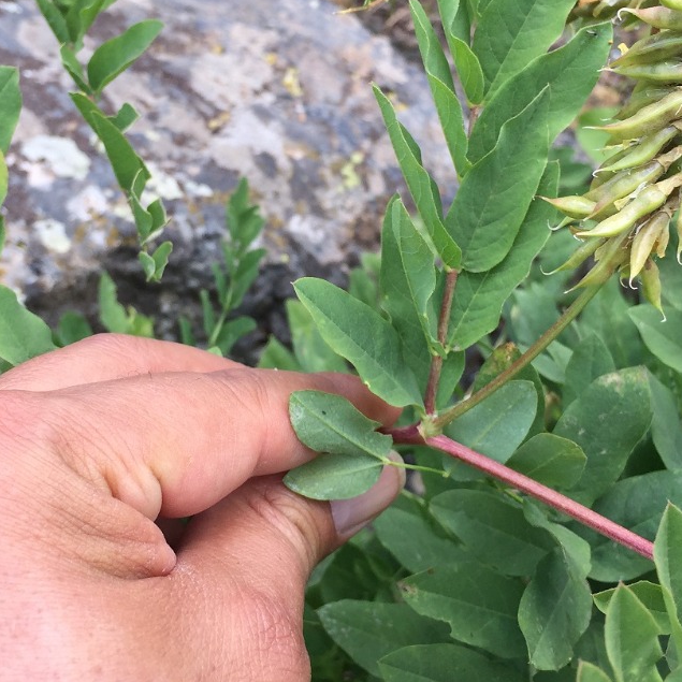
please estimate depth for the green leaf at [497, 193]
Reply in plain English. Estimated at 27.9 cm.
Please work out how wide the green leaf at [497, 193] is. Reply in plain English. Something like 1.5 cm.
Please estimate the real-world length of the green leaf at [497, 193], taking its longest visible dimension. Reply in plain English. around 3.7 cm
